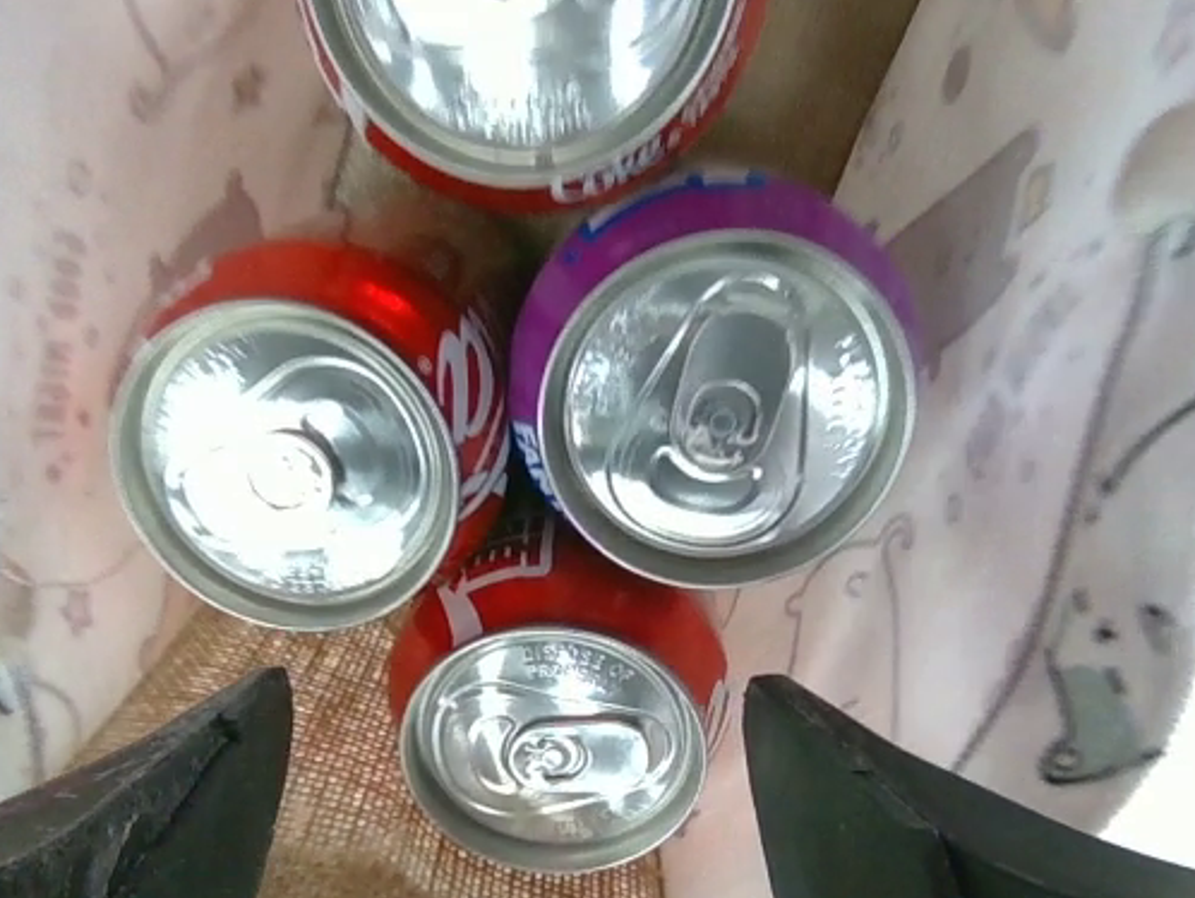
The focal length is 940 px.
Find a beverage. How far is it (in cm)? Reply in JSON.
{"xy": [713, 387], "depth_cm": 13.5}
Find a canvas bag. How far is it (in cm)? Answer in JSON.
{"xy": [41, 286], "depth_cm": 13.8}
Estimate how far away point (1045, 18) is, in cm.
14.8
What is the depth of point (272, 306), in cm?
13.4
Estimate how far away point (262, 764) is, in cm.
13.2
